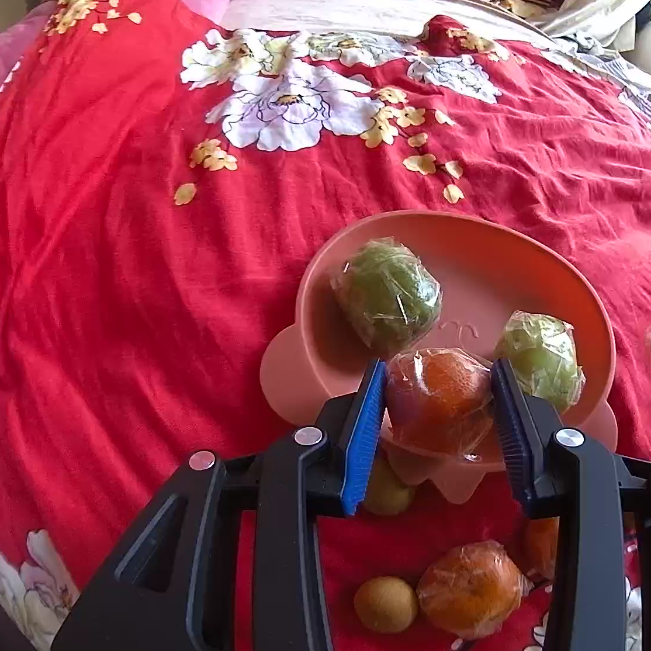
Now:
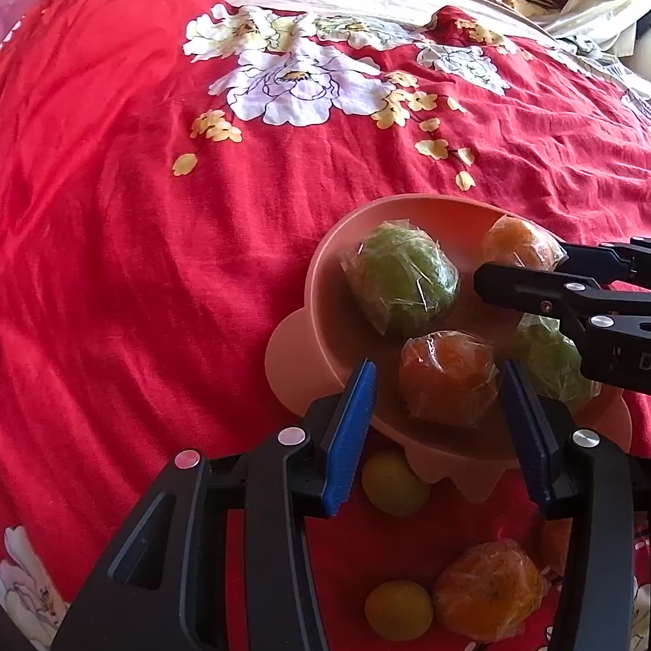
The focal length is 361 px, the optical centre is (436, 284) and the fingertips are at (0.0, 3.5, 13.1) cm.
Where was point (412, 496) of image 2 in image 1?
[397, 497]
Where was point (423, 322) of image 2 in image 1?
[405, 335]
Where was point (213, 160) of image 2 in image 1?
[211, 189]
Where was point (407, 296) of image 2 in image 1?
[388, 311]
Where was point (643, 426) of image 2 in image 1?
[632, 428]
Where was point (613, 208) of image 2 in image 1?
[605, 211]
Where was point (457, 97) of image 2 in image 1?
[446, 110]
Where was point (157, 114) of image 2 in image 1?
[158, 145]
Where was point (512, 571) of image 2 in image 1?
[490, 571]
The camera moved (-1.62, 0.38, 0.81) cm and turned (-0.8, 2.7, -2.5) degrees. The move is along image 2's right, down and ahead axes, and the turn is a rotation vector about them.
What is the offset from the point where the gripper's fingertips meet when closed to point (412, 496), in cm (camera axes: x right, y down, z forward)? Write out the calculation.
Match in image 1: (397, 497)
Lens distortion: too large to triangulate
Estimated depth ≈ 11.1 cm
Right of the camera ≈ -0.8 cm
Down from the camera ≈ 7.5 cm
From the fingertips = (right, down, depth) - fingertips = (-0.8, 7.5, 11.1) - (0.0, 3.5, 13.1) = (-0.8, 4.0, -2.0) cm
If I closed now, would that point be between the fingertips? no
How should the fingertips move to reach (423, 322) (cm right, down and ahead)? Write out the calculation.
Match in image 1: (405, 335)
Lens distortion: small
Corrected for the turn = (405, 335) rotated by (0.8, -2.7, 2.5) degrees = (386, 328)
Shift in x = 386 - 423 = -37 px
Pixels from centre = 386 - 436 = -50 px
Depth = (focal length · move right - pixels from centre · move ahead) / shift = (361 · (-1.62) - (-50) · 0.81) / (-37) = (-584.82 - (-40.5)) / (-37) = -544.32 / (-37) = 14.7 cm
Right of the camera = (x - centre x) · depth / focal length = (423 - 436) · 14.7 / 361 = -0.5 cm
Down from the camera = (y - centre y) · depth / focal length = (322 - 284) · 14.7 / 361 = 1.5 cm
From the fingertips = (right, down, depth) - fingertips = (-0.5, 1.5, 14.7) - (0.0, 3.5, 13.1) = (-0.5, -2.0, 1.6) cm
If I closed now, would that point be between the fingertips? no
